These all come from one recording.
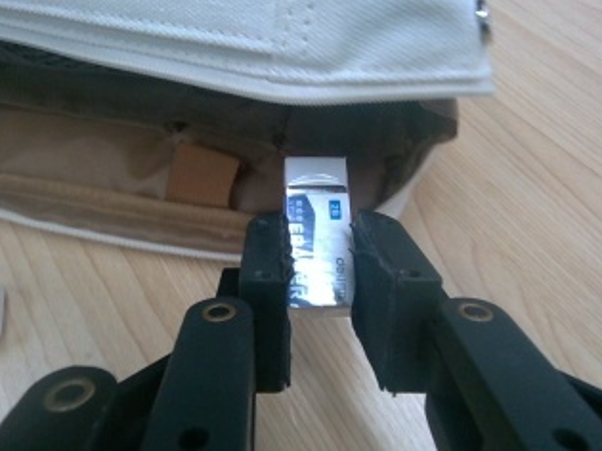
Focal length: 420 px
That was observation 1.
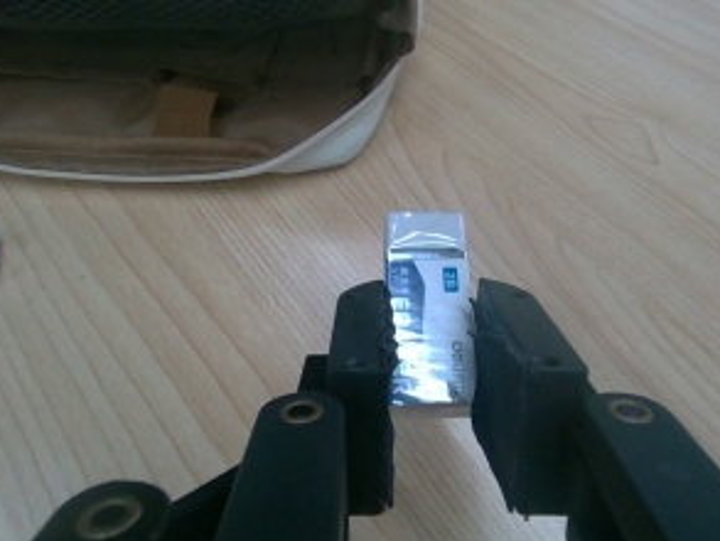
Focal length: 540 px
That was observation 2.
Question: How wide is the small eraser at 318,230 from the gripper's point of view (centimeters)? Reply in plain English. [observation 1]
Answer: The true width of the small eraser at 318,230 is 1.3 cm.

